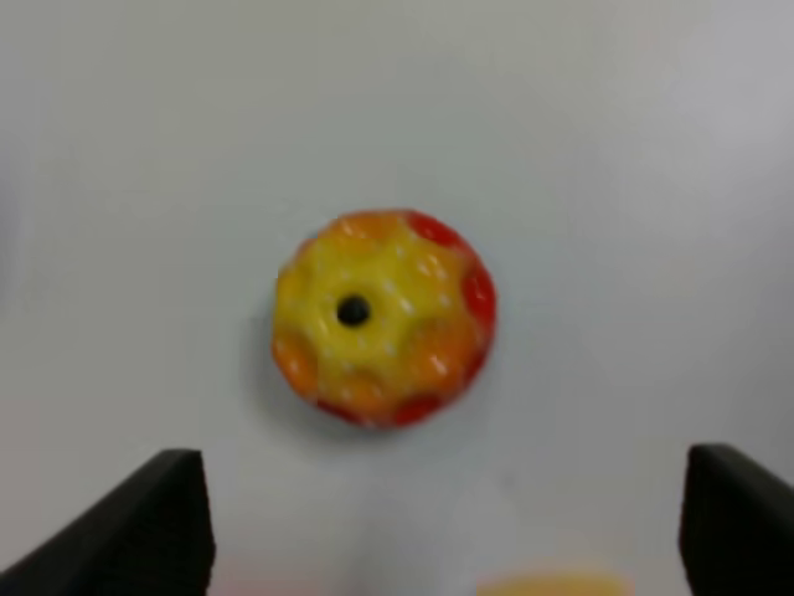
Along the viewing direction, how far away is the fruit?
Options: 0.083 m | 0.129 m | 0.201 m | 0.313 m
0.201 m
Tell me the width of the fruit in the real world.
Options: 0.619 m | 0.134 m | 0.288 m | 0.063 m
0.063 m
